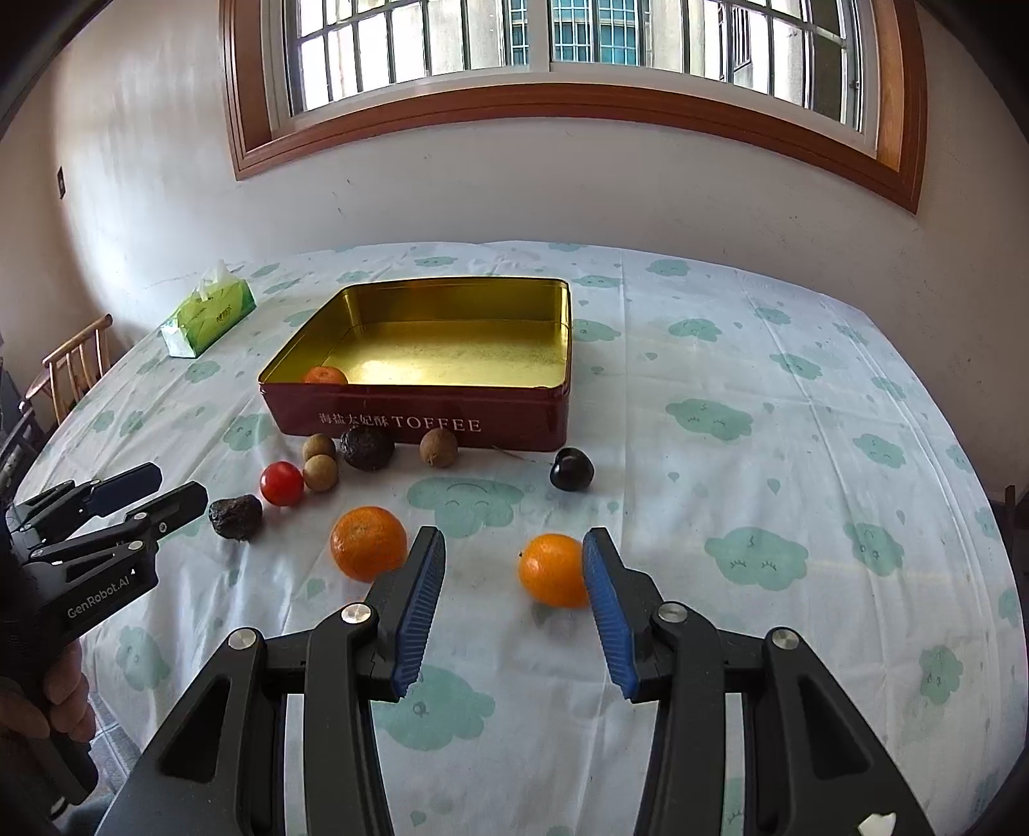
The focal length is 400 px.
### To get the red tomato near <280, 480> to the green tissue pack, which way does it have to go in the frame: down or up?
Up

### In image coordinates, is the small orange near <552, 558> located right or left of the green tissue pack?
Right

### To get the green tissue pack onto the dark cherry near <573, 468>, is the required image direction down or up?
Down

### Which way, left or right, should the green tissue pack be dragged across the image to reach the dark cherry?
Right

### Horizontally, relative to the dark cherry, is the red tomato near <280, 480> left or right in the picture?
Left

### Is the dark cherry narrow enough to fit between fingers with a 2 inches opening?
Yes

